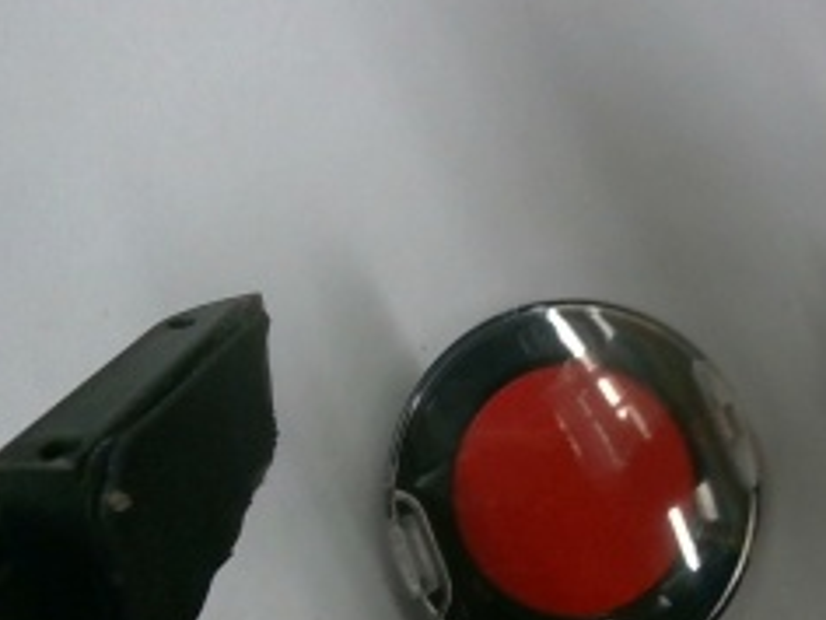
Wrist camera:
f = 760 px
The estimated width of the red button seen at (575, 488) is 0.037m.
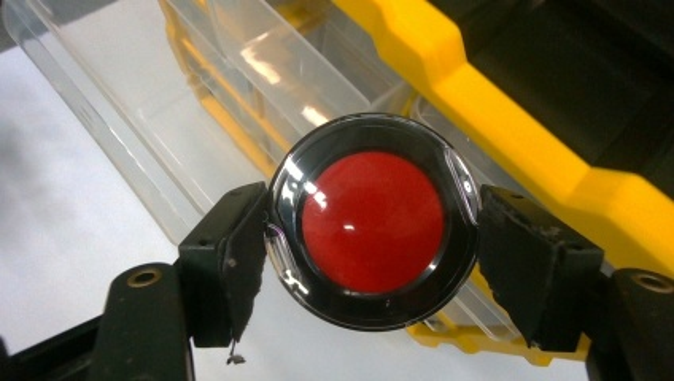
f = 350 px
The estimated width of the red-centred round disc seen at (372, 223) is 0.034m.
